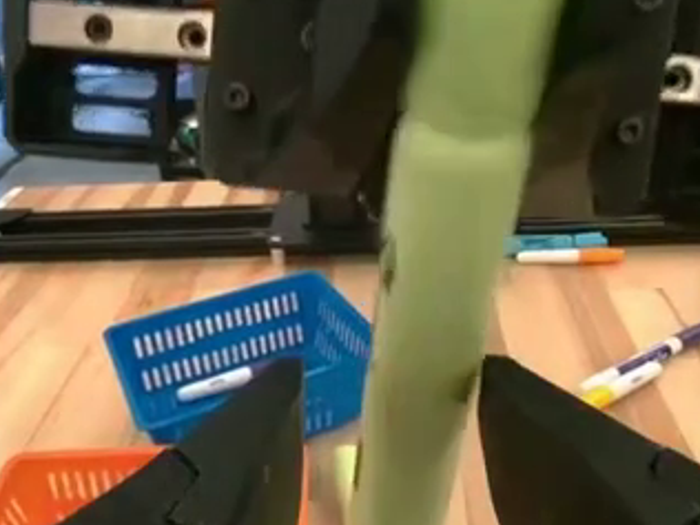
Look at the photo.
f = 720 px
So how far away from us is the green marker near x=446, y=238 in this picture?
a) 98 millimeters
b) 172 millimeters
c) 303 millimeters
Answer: a) 98 millimeters
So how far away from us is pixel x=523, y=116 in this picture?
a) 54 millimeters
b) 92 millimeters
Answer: b) 92 millimeters
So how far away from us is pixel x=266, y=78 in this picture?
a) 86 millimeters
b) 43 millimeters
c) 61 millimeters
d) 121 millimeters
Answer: d) 121 millimeters
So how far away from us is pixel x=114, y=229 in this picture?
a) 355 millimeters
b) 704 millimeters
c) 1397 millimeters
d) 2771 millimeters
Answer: b) 704 millimeters
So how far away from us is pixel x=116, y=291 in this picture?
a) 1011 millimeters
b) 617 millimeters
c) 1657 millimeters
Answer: b) 617 millimeters
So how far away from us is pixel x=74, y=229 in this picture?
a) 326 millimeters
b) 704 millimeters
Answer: b) 704 millimeters
